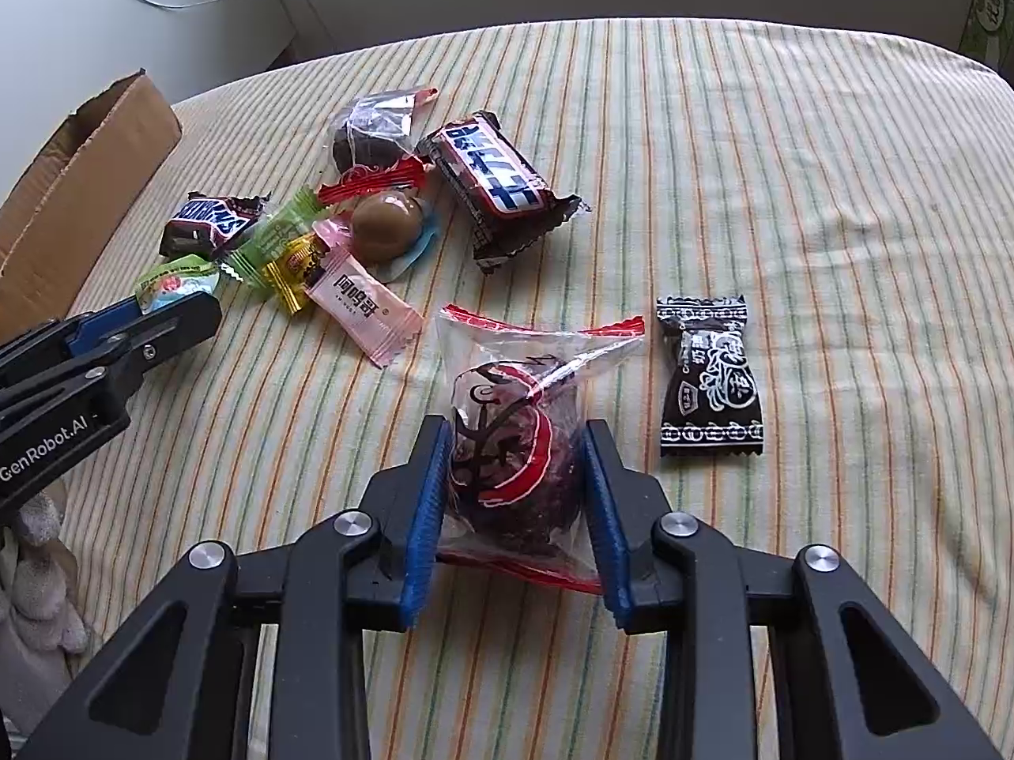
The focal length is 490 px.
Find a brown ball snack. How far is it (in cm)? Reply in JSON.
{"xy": [383, 225], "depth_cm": 17.5}
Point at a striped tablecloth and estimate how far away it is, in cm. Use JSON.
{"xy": [822, 189], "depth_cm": 16.0}
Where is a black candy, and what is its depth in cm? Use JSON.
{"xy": [706, 379], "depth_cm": 12.4}
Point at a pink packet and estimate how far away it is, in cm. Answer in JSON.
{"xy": [364, 306], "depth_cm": 16.4}
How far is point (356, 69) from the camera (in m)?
0.28
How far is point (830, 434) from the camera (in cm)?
11.5
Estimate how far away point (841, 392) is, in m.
0.12
